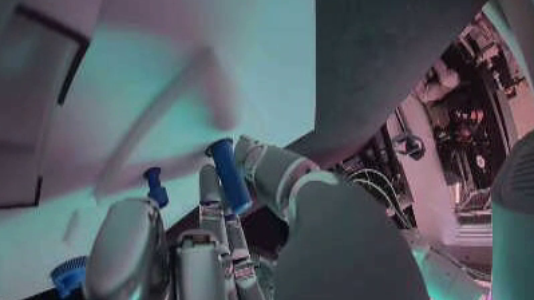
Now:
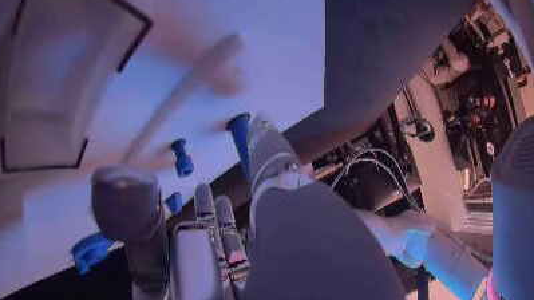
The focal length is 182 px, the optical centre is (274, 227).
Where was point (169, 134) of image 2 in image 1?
[142, 162]
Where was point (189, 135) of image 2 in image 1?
[164, 163]
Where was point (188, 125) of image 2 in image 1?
[162, 151]
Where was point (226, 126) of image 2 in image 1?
[206, 152]
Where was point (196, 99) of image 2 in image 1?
[167, 125]
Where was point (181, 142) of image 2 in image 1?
[155, 171]
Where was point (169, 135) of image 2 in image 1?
[142, 163]
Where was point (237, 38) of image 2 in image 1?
[212, 53]
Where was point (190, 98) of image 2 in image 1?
[160, 124]
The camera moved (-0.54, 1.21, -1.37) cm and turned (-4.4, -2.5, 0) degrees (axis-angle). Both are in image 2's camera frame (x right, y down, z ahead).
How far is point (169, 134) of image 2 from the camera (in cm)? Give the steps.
Match in image 1: (142, 162)
Lens distortion: too large to triangulate
Depth ≈ 10.2 cm
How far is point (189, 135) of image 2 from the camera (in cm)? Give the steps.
Match in image 1: (164, 163)
Lens distortion: too large to triangulate
Depth ≈ 11.8 cm
